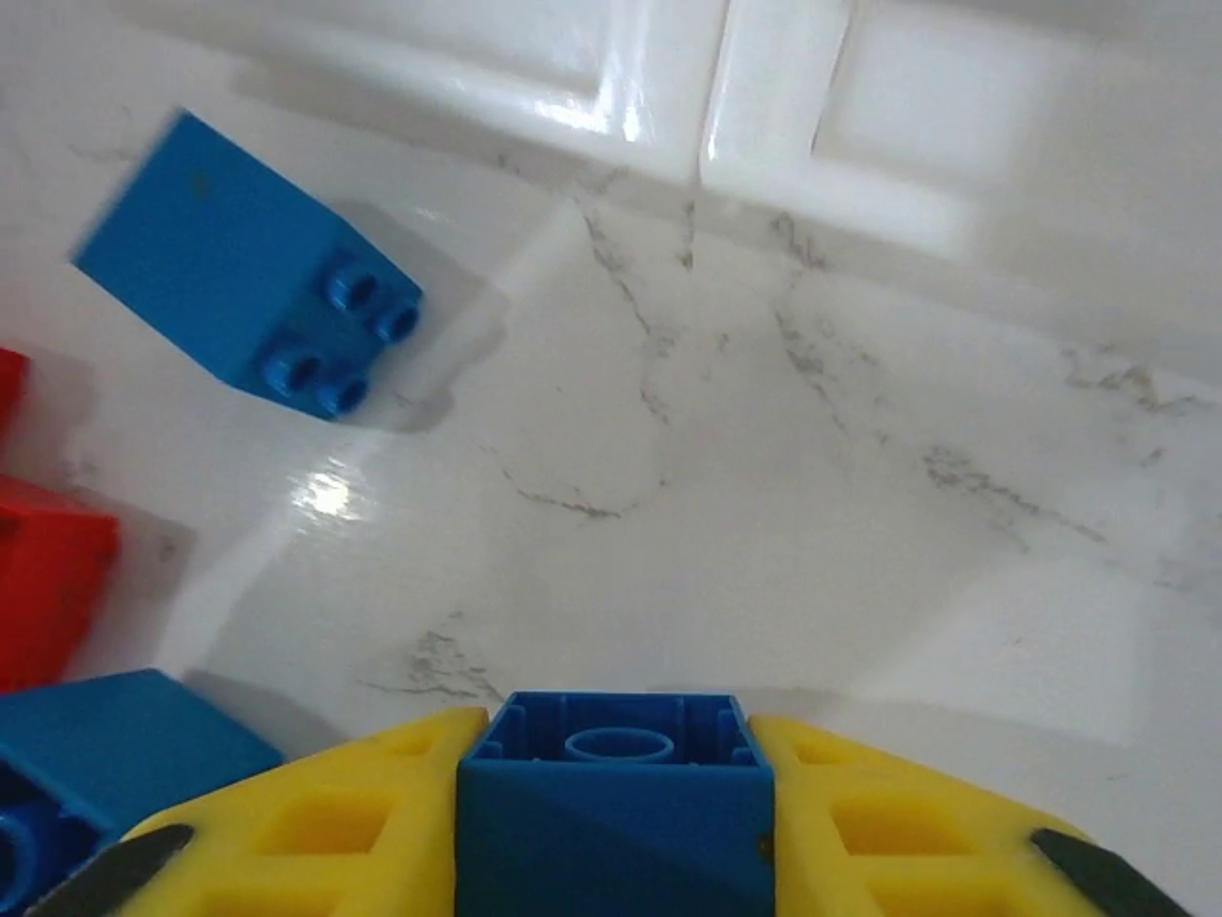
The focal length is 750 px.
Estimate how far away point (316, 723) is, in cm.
13.8
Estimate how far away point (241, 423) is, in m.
0.148
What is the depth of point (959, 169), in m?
0.097
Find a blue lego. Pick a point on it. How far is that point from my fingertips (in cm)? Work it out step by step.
Where the fingertips would meet: at (615, 754), depth ≈ 9.3 cm
Blue lego: at (611, 841), depth ≈ 7.4 cm
Ahead = object depth − fingertip depth = 7.4 − 9.3 = -1.9 cm
Right of the fingertips ≈ 0.0 cm
Down from the fingertips ≈ 0.1 cm
Total distance = √(ahead² + right² + down²) = √((-1.9)² + 0.0² + 0.1²) = 1.9 cm
